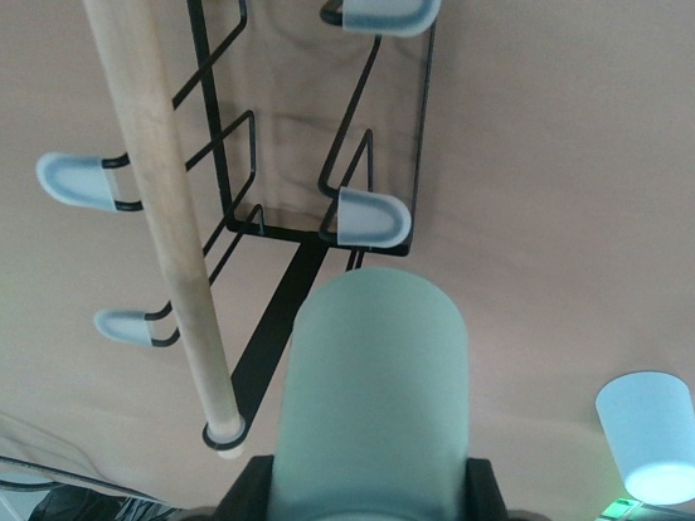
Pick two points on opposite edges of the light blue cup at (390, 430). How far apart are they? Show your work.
Physical span ≈ 5.9 cm
Opposite edges: (279, 428), (467, 432)
Span in the image = √((467 - 279)² + (432 - 428)²) = 188 px
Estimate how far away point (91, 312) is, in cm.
43.8
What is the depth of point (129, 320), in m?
0.205
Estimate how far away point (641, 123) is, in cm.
27.5
